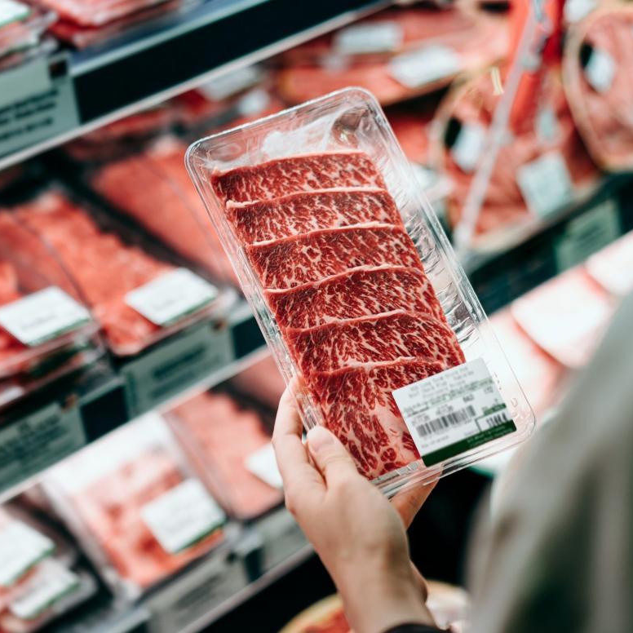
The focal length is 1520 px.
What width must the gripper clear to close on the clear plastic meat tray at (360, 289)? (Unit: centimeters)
12 centimeters
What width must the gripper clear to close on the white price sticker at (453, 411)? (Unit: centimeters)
6 centimeters
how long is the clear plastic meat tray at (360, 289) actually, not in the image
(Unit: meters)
0.24 meters
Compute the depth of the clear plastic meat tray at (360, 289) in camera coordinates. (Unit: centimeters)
91 centimeters
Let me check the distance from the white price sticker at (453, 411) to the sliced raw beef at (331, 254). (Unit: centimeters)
13 centimeters
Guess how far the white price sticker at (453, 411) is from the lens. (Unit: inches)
34 inches
